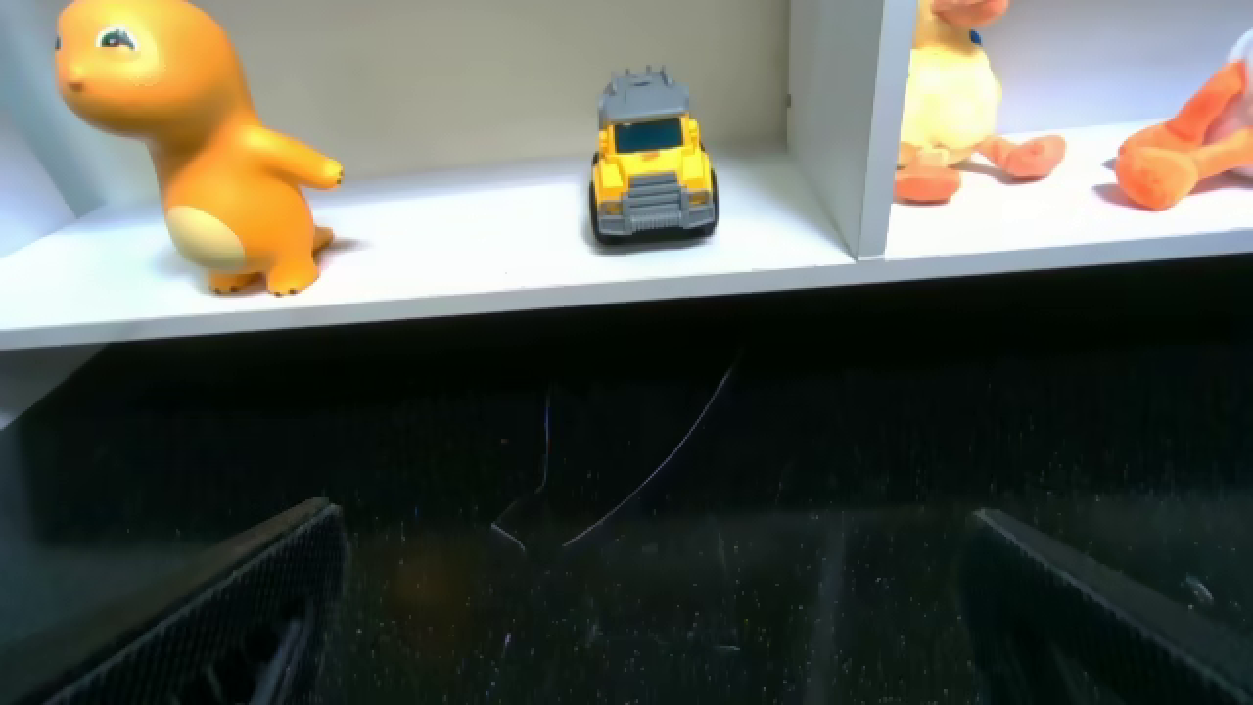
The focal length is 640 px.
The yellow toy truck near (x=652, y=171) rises 0.07 m from the shelf.
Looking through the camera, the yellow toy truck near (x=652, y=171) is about 0.30 m away.
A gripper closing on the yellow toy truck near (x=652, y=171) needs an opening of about 0.05 m.
